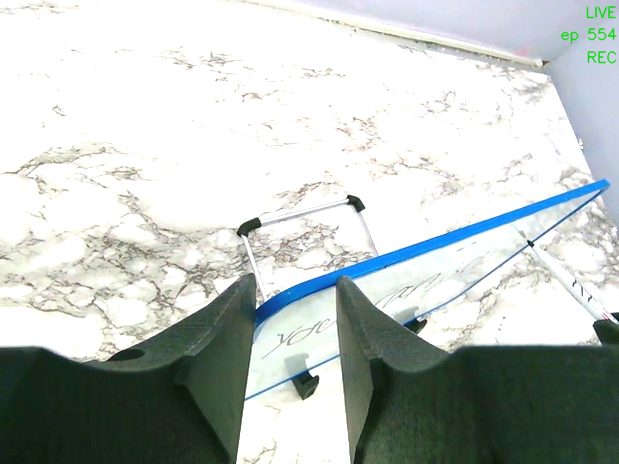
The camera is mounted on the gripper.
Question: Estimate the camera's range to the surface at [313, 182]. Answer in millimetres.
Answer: around 432 mm

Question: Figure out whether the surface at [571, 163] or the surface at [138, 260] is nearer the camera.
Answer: the surface at [138, 260]

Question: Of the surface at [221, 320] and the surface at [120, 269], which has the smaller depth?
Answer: the surface at [221, 320]

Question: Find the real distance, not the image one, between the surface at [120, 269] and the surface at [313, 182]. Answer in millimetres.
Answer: around 219 mm

